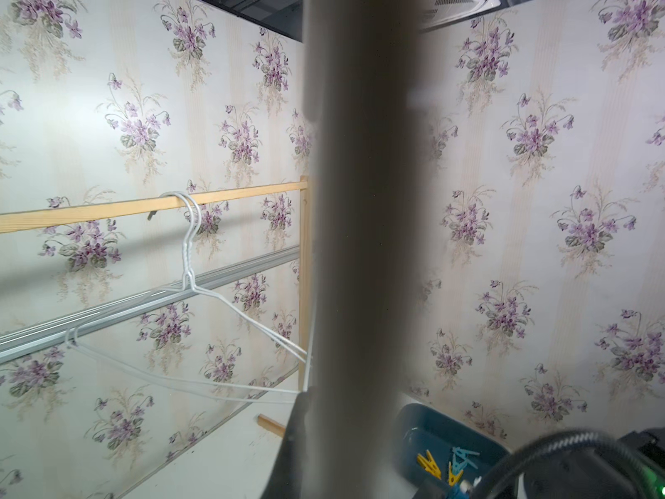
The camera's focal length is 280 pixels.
Is the surface at column 18, row 77 at a shallower depth than the surface at column 554, row 474? Yes or no?
No.

I want to know how far the surface at column 529, row 175 is from the surface at column 128, row 409. I need it in cm.
99.7 centimetres.

Give the depth of the surface at column 128, row 409 relative to the camera. I need it in cm.
57.8 centimetres.

Give me the range from the camera to the surface at column 444, row 253. I need it in cm.
79.2 centimetres.

Q: distance between the surface at column 554, row 474 and the surface at column 444, row 253 (cm)?
58.6 centimetres.

